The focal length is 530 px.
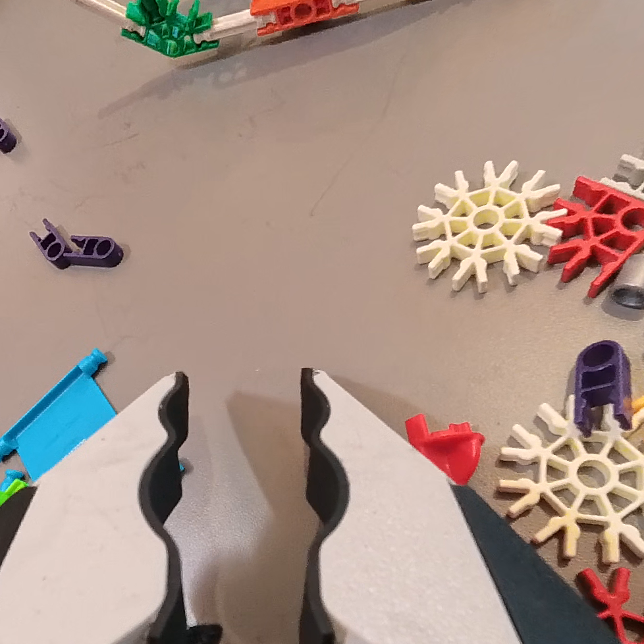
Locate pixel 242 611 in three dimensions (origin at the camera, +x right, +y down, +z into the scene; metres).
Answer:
(-0.021, 0.078, 0.129)

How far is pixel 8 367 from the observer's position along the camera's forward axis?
19.2cm

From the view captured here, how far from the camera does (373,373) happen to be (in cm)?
15.4

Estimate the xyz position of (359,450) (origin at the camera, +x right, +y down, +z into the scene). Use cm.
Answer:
(0.7, 2.5, 10.1)

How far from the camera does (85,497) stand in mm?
82

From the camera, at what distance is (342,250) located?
176 millimetres

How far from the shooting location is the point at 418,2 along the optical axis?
0.217 m

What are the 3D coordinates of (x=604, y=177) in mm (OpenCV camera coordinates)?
(73, -35, 165)

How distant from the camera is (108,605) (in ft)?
0.203

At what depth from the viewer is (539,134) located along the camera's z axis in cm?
17.7

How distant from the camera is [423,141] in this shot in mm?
188

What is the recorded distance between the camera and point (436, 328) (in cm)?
15.6
